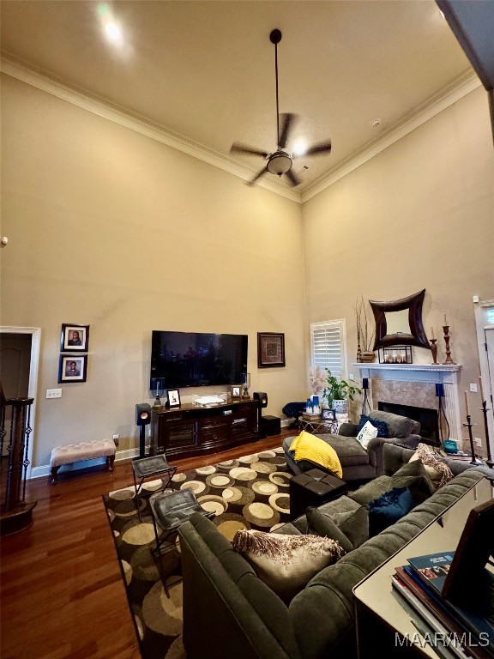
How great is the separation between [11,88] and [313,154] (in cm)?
470

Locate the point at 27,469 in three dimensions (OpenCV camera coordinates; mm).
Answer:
(-3101, 1984, 3799)

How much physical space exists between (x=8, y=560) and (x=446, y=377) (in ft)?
19.0

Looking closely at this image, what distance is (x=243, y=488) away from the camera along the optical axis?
11.2 ft

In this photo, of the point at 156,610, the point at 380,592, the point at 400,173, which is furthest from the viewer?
the point at 400,173

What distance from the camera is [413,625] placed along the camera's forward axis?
771mm

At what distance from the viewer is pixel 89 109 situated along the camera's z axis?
4.68 meters

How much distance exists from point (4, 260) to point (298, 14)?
5.21 metres

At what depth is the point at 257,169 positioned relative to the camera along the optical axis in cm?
648

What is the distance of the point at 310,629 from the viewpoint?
2.93 ft

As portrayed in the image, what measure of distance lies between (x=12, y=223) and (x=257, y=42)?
14.4ft

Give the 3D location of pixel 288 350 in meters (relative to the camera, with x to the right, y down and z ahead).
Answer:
(1.04, 0.53, 6.72)

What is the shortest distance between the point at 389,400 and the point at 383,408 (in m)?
0.26

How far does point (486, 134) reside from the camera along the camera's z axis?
4.20 m

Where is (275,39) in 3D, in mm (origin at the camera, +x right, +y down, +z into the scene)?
(403, -4062, 3768)

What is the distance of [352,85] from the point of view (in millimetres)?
4539

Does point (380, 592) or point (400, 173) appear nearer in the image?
point (380, 592)

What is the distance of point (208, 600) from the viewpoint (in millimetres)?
1188

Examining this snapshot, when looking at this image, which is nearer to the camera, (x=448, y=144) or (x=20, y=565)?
(x=20, y=565)

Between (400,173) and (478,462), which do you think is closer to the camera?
(478,462)

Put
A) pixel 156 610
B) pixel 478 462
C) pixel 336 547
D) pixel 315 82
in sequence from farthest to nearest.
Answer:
pixel 315 82
pixel 478 462
pixel 156 610
pixel 336 547

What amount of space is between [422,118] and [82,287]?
6.79 meters

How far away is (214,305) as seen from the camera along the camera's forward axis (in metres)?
5.68
